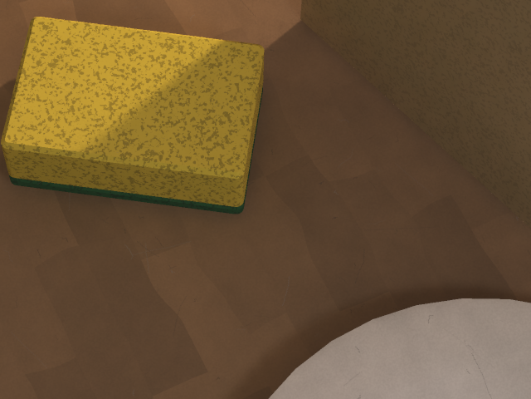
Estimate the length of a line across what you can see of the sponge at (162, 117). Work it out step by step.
Real span ≈ 10.6 cm
Edges: (11, 98), (256, 130)
Span in pixels = √((256 − 11)² + (130 − 98)²) = 247 px
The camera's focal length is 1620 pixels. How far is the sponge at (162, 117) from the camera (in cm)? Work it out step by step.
Distance from the camera = focal length × real span / span in pixels = 1620 × 10.6 / 247 = 69.5 cm
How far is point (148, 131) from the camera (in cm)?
68.9
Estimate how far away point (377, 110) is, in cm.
73.8
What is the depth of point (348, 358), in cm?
66.2
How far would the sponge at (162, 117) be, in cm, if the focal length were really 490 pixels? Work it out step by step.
Distance from the camera = focal length × real span / span in pixels = 490 × 10.6 / 247 = 21.0 cm
